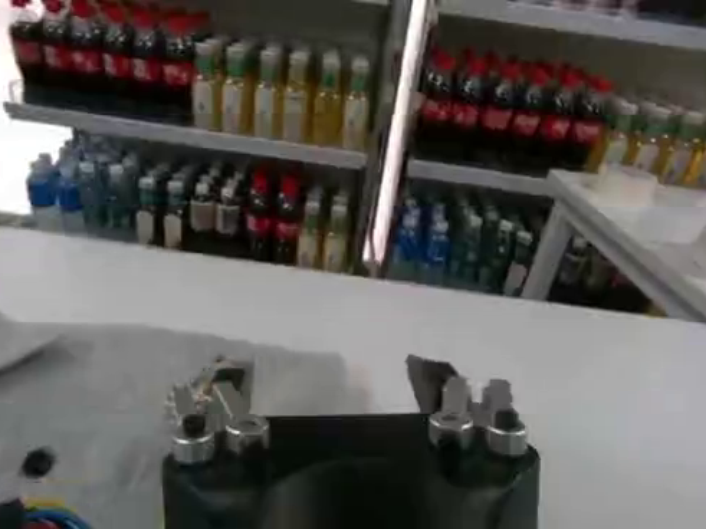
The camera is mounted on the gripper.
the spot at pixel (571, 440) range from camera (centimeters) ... 31
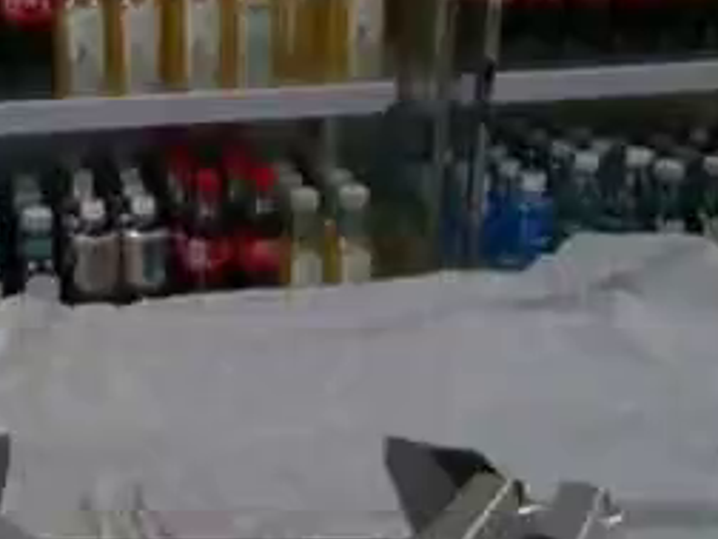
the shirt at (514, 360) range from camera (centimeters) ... 43
